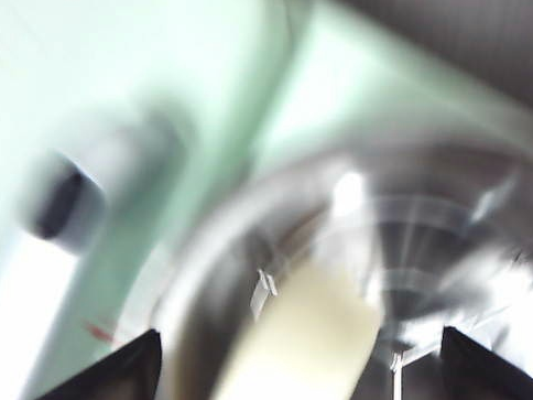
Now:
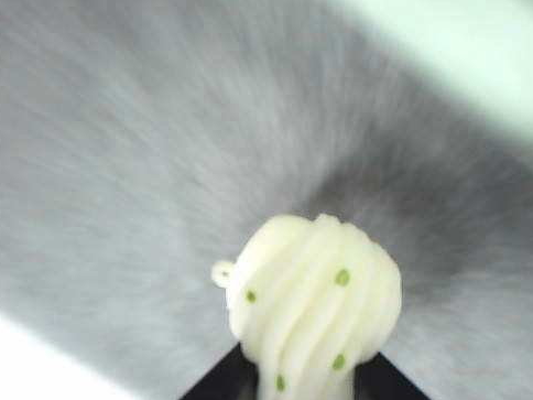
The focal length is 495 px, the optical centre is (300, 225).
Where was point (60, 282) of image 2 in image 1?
out of view
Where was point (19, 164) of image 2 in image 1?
out of view
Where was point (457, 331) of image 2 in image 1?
out of view
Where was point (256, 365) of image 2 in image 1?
on the gripper
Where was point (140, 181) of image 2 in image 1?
out of view
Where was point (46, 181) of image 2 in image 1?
out of view
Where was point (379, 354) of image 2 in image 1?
on the gripper
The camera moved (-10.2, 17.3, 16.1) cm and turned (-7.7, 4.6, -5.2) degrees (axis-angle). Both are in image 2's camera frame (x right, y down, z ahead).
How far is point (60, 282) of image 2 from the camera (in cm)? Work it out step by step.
In image 1: out of view, so can't triangulate
Depth by eye: about 17.3 cm
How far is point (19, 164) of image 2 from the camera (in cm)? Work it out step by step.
In image 1: out of view, so can't triangulate
Depth by eye: about 16.1 cm
